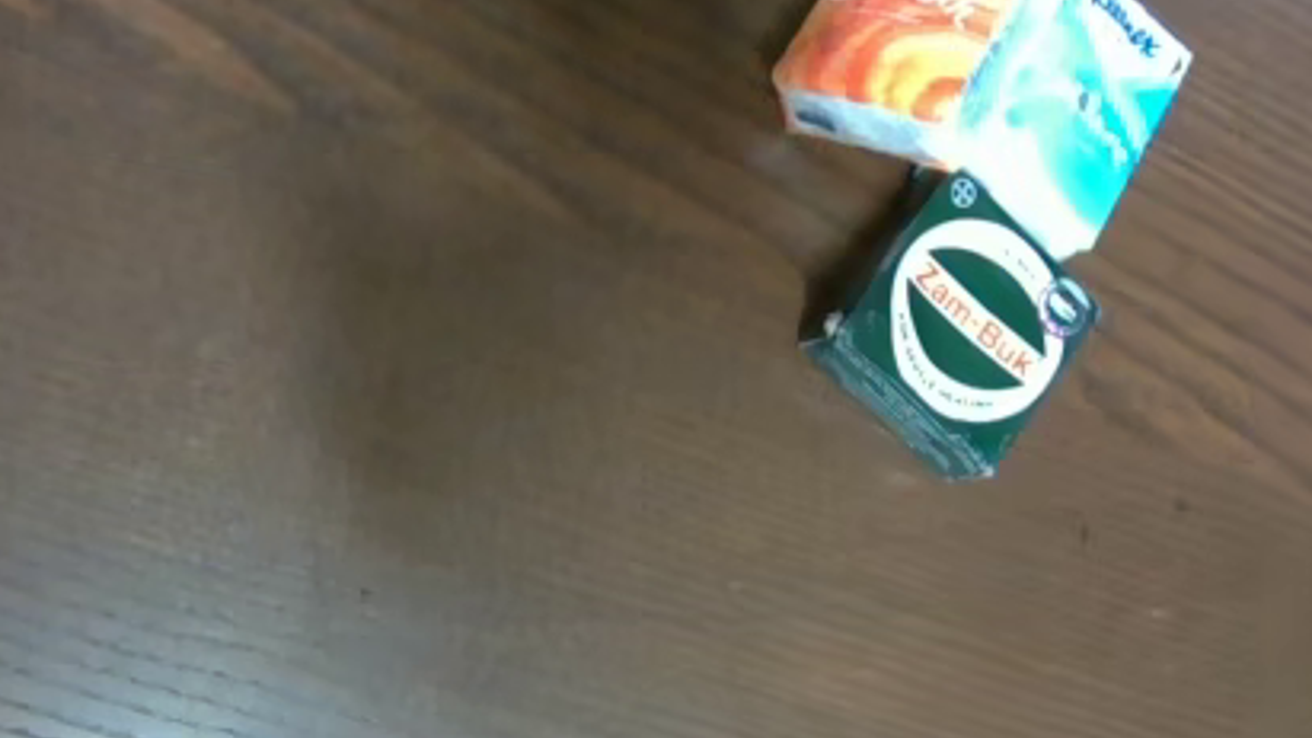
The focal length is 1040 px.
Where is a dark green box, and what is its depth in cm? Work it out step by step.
Pixel: (949, 346)
Opposite edges: (888, 423), (1035, 246)
Size in the image = √((1035 − 888)² + (423 − 246)²) = 230 px
Physical size ≈ 6.5 cm
Distance from the camera = focal length × physical size / size in the image = 1040 × 6.5 / 230 = 29.4 cm
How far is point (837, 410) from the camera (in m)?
0.302
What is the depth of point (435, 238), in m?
0.270
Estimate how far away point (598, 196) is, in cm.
28.2
